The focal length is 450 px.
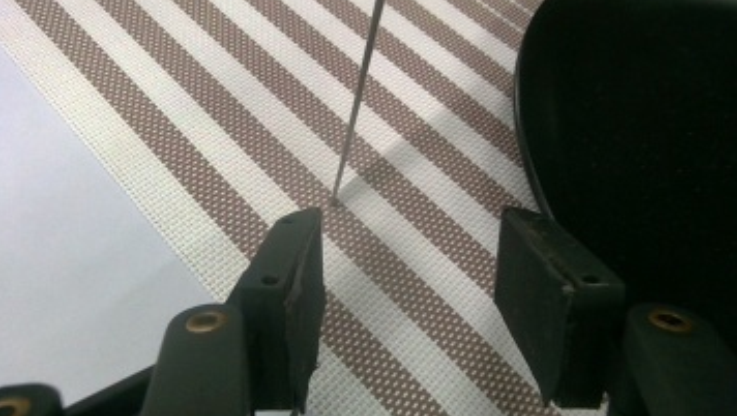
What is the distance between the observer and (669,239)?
143 mm

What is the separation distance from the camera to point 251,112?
0.521 feet

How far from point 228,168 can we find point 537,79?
0.105m

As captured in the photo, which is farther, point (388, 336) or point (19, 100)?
point (19, 100)

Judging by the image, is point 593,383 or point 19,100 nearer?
point 593,383

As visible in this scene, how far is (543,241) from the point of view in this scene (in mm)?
85

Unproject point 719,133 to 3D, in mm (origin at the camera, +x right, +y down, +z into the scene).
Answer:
(131, -28, 167)

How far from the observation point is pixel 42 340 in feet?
0.386

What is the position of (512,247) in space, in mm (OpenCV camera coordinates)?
(30, 8, 93)

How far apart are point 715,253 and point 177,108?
0.608 feet

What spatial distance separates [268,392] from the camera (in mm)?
69

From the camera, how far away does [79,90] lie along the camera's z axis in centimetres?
15.6

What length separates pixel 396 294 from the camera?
13.3 cm

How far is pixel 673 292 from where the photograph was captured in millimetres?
134

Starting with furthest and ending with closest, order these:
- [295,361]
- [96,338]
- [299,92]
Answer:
[299,92] → [96,338] → [295,361]

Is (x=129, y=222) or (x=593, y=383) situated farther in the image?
(x=129, y=222)

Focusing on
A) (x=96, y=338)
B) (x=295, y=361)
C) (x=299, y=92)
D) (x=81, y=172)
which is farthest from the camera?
(x=299, y=92)

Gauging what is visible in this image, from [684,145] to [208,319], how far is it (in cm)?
17.3

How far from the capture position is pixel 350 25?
0.183 metres

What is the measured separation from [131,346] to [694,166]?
0.191 meters

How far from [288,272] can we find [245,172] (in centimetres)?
8.4

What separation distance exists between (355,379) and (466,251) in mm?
52

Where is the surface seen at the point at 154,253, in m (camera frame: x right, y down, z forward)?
(-0.063, 0.013, 0.132)
